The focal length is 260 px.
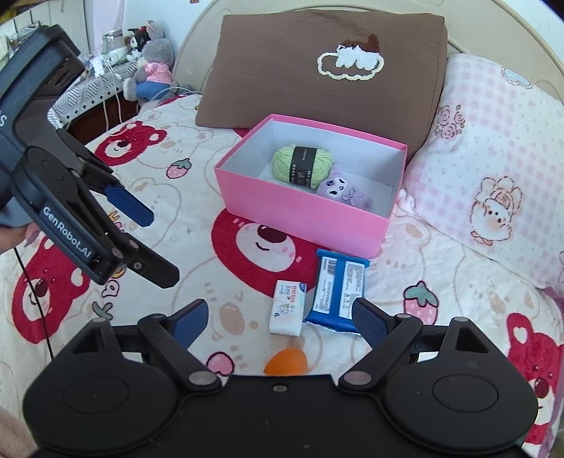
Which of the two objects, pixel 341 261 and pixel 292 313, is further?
pixel 341 261

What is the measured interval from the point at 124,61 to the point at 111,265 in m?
1.597

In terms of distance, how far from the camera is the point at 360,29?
15.70 inches

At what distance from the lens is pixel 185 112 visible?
2.485 ft

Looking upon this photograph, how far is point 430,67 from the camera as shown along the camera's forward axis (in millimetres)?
357

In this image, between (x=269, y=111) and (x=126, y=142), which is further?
(x=126, y=142)

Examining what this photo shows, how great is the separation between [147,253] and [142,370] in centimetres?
11.0

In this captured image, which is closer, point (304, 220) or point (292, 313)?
point (292, 313)

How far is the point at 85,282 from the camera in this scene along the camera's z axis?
37.9 centimetres

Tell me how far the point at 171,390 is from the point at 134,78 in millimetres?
1353

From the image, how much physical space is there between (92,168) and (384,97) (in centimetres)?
50.4

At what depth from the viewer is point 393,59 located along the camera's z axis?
38.2cm

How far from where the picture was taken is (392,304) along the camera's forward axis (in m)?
0.355

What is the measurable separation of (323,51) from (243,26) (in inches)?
11.19

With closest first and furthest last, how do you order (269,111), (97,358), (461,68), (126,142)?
(97,358)
(461,68)
(269,111)
(126,142)

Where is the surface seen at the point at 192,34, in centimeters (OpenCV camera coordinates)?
(-34.8, -84.5, 76.6)

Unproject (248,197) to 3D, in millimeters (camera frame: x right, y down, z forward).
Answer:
(-50, -74, 421)

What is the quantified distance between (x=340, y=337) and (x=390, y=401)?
0.999 feet

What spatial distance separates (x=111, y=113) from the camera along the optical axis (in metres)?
1.008

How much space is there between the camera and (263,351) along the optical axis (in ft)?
1.059

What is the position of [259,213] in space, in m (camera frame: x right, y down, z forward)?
(-0.033, -0.051, 0.440)

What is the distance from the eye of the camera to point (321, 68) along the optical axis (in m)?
0.474

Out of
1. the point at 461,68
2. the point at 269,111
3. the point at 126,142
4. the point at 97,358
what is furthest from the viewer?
the point at 126,142
